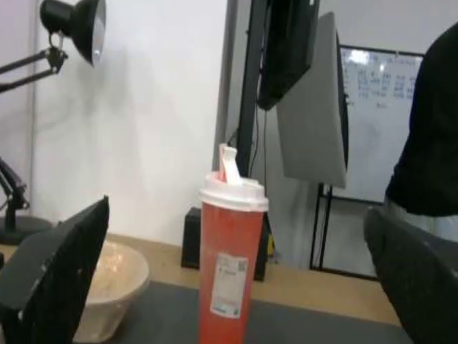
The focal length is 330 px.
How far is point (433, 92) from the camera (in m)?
1.27
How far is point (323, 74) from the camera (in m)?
1.77
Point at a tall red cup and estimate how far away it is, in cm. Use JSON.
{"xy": [234, 206], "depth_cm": 37.6}
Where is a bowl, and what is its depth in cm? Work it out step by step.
Pixel: (120, 278)
Edges: (100, 342), (131, 248)
Size in the image = sqrt((131 - 100)^2 + (342 - 248)^2) = 99 px
Real size ≈ 15.8 cm
Distance from the camera = focal length * real size / size in the image = 330 * 15.8 / 99 = 52.7 cm
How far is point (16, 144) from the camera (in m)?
0.94
